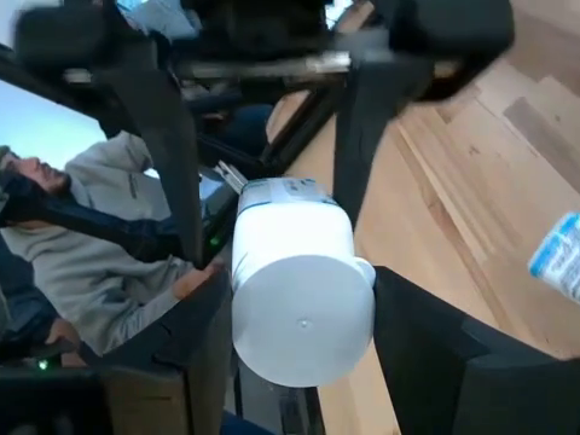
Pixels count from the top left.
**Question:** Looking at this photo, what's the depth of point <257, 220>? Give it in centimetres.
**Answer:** It's 11.3 cm away.

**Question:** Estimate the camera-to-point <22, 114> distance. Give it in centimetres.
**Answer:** About 201.1 cm.

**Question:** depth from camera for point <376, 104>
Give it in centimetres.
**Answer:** Looks like 14.8 cm.

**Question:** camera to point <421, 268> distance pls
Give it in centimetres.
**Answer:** Maybe 39.0 cm.

